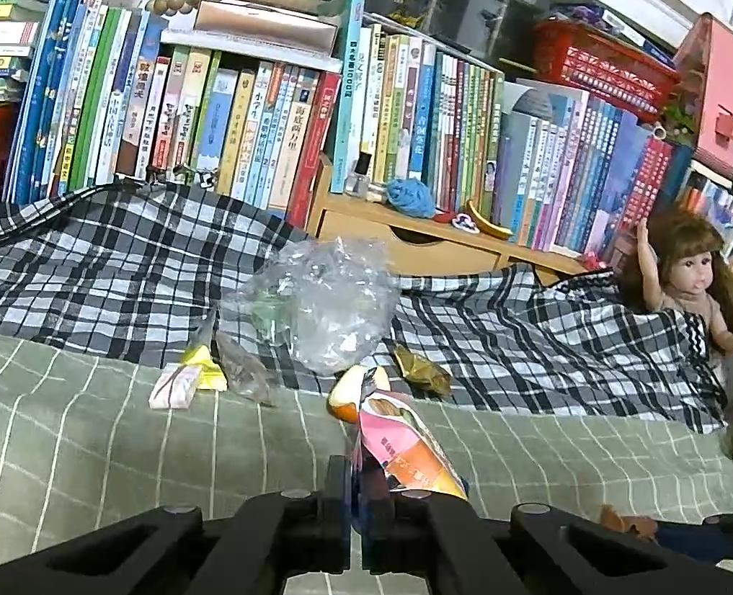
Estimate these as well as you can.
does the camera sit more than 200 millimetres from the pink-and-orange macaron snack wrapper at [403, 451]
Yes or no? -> No.
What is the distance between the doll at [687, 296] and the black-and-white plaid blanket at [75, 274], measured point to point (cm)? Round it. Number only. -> 72
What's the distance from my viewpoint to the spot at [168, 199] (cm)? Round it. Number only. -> 53
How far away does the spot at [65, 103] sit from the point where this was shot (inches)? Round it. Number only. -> 19
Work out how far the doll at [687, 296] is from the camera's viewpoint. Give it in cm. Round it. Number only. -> 63
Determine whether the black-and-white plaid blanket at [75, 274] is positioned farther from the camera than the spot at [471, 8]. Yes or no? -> No.
